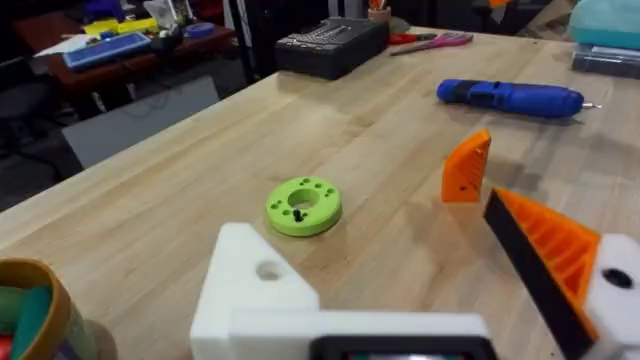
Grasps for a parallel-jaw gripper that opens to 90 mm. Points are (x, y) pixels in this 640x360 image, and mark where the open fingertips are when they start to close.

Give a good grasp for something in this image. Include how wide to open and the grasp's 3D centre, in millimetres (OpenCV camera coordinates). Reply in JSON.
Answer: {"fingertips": [[443, 142], [496, 174]], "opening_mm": 76, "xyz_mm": [164, -29, 397]}

